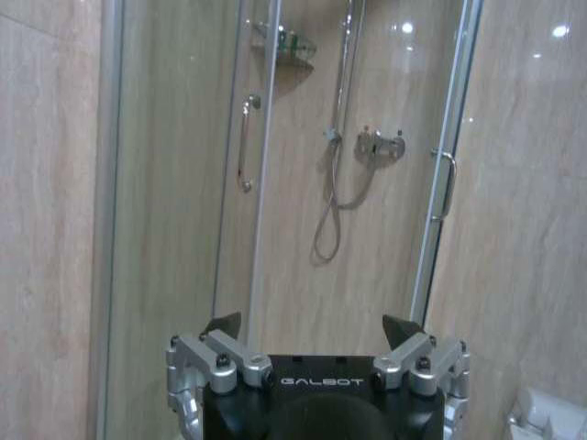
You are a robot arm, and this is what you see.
distance camera to the surface at (137, 306) - 83.7cm
the surface at (141, 249) distance from viewpoint - 83.4cm
the surface at (0, 215)/the surface at (521, 119) farther from lens - the surface at (521, 119)
